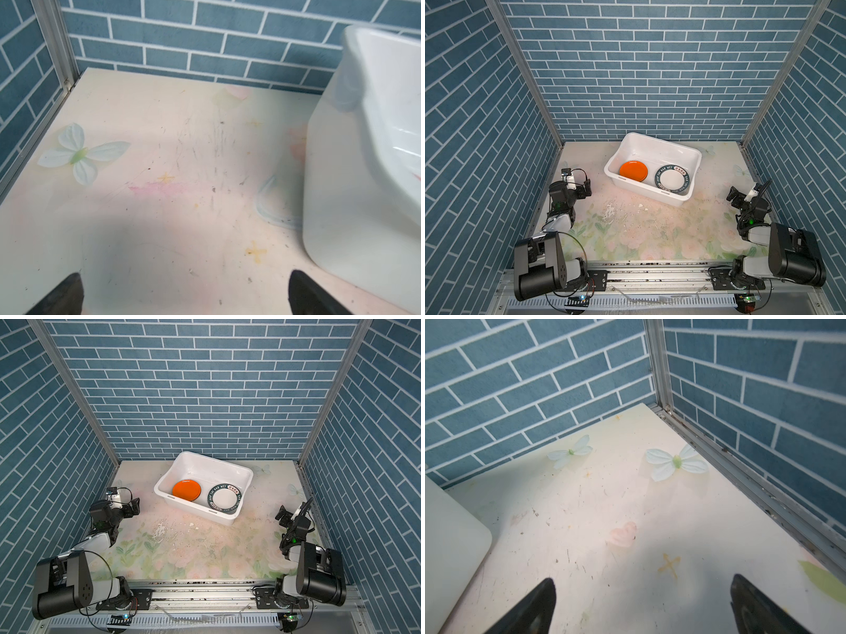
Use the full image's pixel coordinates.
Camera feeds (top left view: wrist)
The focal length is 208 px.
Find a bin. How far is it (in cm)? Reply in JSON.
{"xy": [347, 198], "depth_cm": 16.4}
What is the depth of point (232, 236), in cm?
24.0
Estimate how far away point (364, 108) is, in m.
0.158
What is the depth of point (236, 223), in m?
0.250
